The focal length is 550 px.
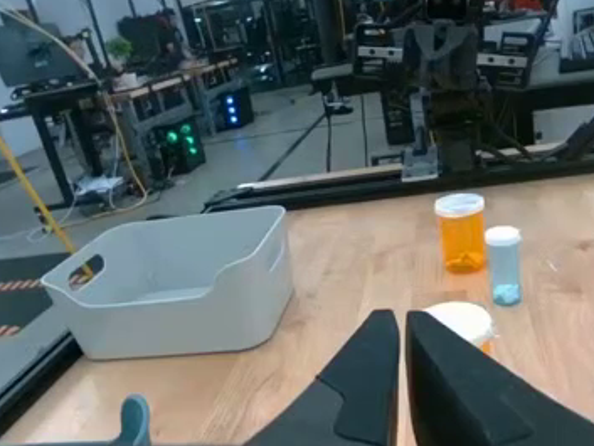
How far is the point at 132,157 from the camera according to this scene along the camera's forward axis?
14.710 ft

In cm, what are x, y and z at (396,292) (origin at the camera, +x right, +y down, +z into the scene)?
(9.2, 6.4, 49.3)

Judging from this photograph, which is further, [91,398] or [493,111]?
[493,111]

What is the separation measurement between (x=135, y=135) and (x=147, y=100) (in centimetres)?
43.8

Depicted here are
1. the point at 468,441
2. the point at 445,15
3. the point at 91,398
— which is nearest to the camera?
the point at 468,441

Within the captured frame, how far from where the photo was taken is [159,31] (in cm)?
474.1

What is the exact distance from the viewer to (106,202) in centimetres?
435.9

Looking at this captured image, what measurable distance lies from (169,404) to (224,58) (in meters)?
4.88

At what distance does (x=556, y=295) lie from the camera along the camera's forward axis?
0.42 meters

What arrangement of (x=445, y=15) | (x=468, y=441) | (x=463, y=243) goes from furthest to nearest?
(x=445, y=15) > (x=463, y=243) > (x=468, y=441)

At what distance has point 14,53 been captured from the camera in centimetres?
405.3

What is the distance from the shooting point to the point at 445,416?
0.243ft

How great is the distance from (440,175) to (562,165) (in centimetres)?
15.9

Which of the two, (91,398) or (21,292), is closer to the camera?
(91,398)

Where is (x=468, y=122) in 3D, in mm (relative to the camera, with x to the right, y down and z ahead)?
(226, -133, 702)

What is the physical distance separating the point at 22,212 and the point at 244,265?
468.8 centimetres

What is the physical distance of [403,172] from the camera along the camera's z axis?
30.08 inches

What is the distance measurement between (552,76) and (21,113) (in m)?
3.88

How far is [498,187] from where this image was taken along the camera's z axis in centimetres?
69.4

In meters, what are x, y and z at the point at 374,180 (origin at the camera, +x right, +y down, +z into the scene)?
(0.114, -0.061, 0.788)

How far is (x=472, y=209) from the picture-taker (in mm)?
474

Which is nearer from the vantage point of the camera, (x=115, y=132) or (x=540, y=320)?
(x=540, y=320)

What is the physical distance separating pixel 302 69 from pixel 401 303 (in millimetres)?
4716
